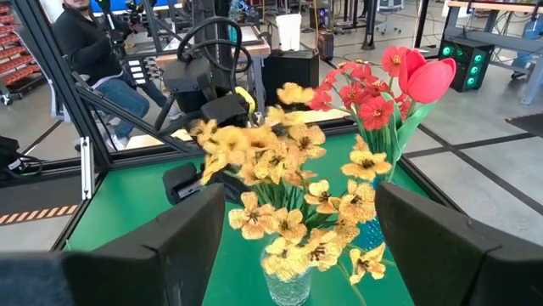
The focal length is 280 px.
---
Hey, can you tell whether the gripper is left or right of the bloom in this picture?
left
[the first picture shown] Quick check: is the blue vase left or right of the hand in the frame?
right
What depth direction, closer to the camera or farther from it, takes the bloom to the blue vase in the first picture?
farther
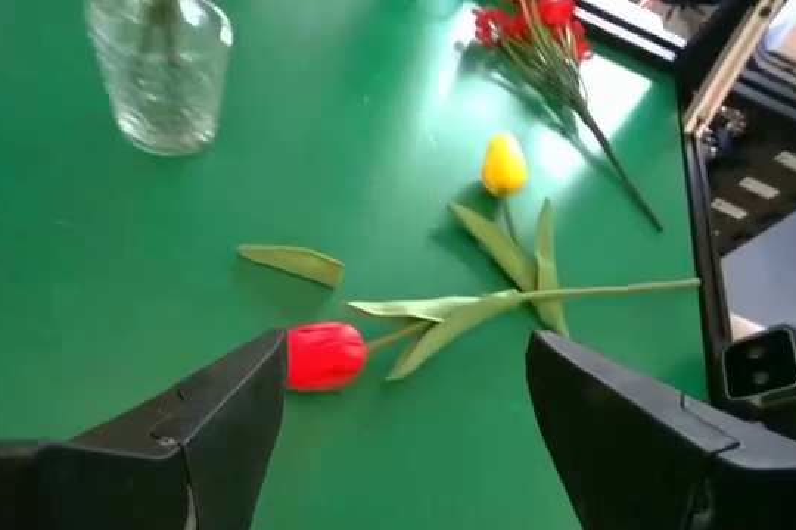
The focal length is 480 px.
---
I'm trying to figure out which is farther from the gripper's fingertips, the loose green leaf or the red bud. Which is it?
loose green leaf
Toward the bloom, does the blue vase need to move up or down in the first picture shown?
up
